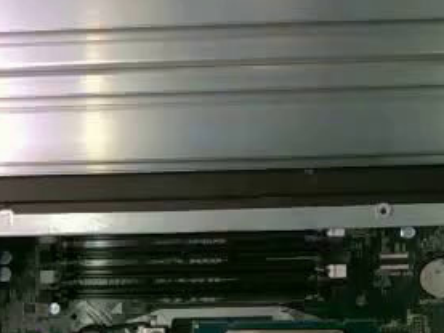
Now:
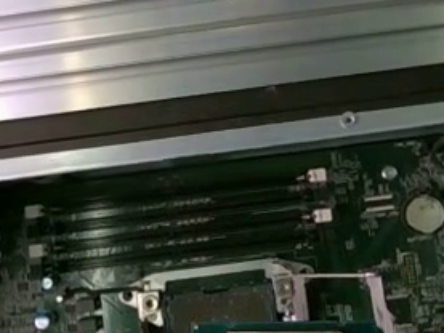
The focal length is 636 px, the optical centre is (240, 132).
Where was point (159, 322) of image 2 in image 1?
out of view
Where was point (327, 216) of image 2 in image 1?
[341, 272]
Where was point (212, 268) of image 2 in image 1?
[220, 309]
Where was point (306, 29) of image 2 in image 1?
[337, 75]
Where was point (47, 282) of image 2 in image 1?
[54, 307]
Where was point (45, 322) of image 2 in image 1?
out of view
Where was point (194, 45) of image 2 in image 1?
[223, 80]
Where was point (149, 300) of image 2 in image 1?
out of view
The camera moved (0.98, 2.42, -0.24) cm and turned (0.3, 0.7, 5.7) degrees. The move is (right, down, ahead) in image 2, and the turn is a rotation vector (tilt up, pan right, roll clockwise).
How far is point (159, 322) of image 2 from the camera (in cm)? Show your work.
Match in image 1: out of view, so can't triangulate
Estimated depth ≈ 33.1 cm
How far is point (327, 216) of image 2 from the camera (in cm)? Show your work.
Match in image 1: (341, 272)
Lens distortion: small
Corrected for the turn = (341, 272) rotated by (-0.3, -0.7, -5.7) degrees = (347, 265)
Parallax in y = 265 - 216 = 49 px
Pixels from centre = 265 - 132 = 133 px
Depth = (focal length * move down - pixels from centre * move ahead) / parallax = (636 * 2.42 - 133 * (-0.24)) / 49 = (1539.12 - (-31.92)) / 49 = 1571.04 / 49 = 32.1 cm
